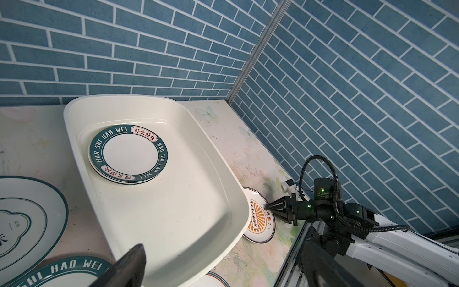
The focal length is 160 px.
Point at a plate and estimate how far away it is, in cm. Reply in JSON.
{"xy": [259, 232], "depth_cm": 51.0}
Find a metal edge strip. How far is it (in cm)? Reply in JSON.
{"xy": [279, 11], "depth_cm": 72.7}
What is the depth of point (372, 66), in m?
0.596
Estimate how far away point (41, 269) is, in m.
0.255
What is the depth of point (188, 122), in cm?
55.3
